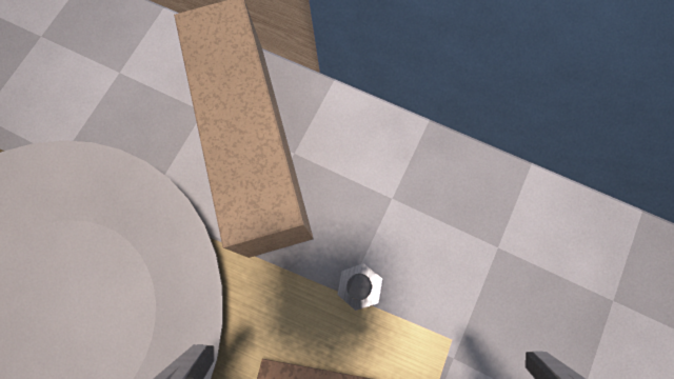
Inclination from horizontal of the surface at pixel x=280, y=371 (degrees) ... 22 deg
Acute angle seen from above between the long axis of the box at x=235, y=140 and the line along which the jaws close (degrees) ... 73 deg
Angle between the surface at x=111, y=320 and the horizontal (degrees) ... 0 deg
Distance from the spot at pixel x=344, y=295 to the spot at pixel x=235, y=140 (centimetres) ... 8.7 cm
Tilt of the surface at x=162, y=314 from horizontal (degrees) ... 25 deg
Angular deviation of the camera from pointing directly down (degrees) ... 15 deg
